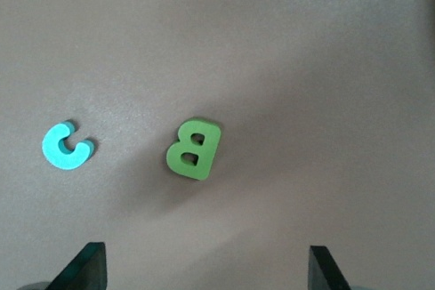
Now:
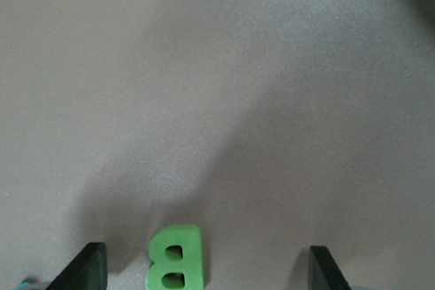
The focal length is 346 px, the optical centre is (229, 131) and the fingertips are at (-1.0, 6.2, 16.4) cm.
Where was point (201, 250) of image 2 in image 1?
[218, 144]
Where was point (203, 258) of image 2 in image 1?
[217, 150]
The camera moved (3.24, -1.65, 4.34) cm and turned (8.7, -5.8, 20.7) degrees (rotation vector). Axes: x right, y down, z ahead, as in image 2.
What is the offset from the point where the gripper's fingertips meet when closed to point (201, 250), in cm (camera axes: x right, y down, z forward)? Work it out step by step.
In image 1: (218, 144)
Lens distortion: small
Corrected for the turn = (218, 144) rotated by (-8.7, 5.8, -20.7) degrees = (267, 193)
Parallax in x = 267 - 201 = 66 px
Pixels from centre = 267 - 229 = 38 px
Depth = (focal length * move right - pixels from centre * move ahead) / parallax = (346 * 3.24 - 38 * 4.34) / 66 = (1121.04 - 164.92) / 66 = 956.12 / 66 = 14.5 cm
Right of the camera = (x - centre x) * depth / focal length = (201 - 229) * 14.5 / 346 = -1.2 cm
Down from the camera = (y - centre y) * depth / focal length = (250 - 131) * 14.5 / 346 = 5.0 cm
From the fingertips = (right, down, depth) - fingertips = (-1.2, 5.0, 14.5) - (-1.0, 6.2, 16.4) = (-0.2, -1.2, -1.9) cm
Between the fingers? maybe
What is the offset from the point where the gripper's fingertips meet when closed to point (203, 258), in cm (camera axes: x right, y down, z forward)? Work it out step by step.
In image 1: (217, 150)
Lens distortion: small
Corrected for the turn = (217, 150) rotated by (-8.7, 5.8, -20.7) degrees = (269, 199)
Parallax in x = 269 - 203 = 66 px
Pixels from centre = 269 - 229 = 40 px
Depth = (focal length * move right - pixels from centre * move ahead) / parallax = (346 * 3.24 - 40 * 4.34) / 66 = (1121.04 - 173.6) / 66 = 947.44 / 66 = 14.4 cm
Right of the camera = (x - centre x) * depth / focal length = (203 - 229) * 14.4 / 346 = -1.1 cm
Down from the camera = (y - centre y) * depth / focal length = (258 - 131) * 14.4 / 346 = 5.3 cm
From the fingertips = (right, down, depth) - fingertips = (-1.1, 5.3, 14.4) - (-1.0, 6.2, 16.4) = (-0.1, -0.9, -2.0) cm
Between the fingers? maybe
